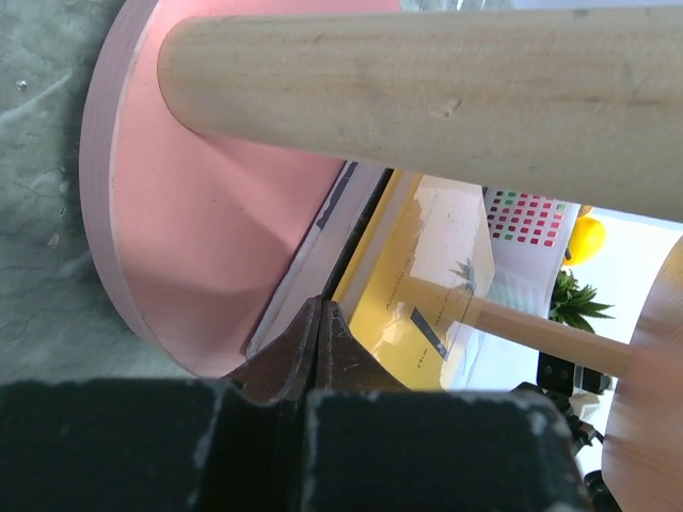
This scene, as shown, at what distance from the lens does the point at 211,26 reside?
0.316 feet

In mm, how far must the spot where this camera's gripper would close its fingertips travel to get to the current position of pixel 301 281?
21

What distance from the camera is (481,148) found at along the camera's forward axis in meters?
0.067

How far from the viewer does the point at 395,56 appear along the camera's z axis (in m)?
0.070

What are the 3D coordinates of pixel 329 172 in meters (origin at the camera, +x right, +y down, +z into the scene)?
(-0.005, -0.036, 0.175)

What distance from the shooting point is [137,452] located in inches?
1.19

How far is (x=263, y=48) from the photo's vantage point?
8.5 centimetres

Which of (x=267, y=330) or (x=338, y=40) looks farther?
(x=267, y=330)

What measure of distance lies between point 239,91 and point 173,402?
0.248 ft

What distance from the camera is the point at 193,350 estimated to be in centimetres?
14.1

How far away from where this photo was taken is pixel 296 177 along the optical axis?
0.159 m

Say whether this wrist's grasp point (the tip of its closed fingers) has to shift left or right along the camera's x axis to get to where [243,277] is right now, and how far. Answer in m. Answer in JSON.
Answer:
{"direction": "left", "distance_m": 0.029}

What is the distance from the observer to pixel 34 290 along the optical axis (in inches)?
4.74

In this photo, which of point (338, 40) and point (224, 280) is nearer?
point (338, 40)

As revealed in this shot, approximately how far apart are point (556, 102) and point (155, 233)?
4.02 inches

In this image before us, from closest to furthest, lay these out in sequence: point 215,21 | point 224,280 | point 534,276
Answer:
point 215,21 < point 224,280 < point 534,276

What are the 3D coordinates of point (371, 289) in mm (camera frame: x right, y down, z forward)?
(12, 12, 160)

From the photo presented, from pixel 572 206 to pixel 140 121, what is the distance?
16.85 inches

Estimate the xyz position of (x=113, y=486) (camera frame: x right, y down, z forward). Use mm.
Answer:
(-16, 16, 29)

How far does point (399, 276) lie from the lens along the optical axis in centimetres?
18.1

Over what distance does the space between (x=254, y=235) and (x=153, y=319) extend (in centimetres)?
4.5

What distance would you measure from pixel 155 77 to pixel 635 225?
89.3cm

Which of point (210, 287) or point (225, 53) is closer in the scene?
point (225, 53)

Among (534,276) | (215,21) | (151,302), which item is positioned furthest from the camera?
(534,276)

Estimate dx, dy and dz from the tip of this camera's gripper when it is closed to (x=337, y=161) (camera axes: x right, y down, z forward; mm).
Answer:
(5, -59, 28)

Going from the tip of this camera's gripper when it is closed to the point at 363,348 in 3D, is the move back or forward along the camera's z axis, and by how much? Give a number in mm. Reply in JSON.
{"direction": "back", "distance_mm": 52}
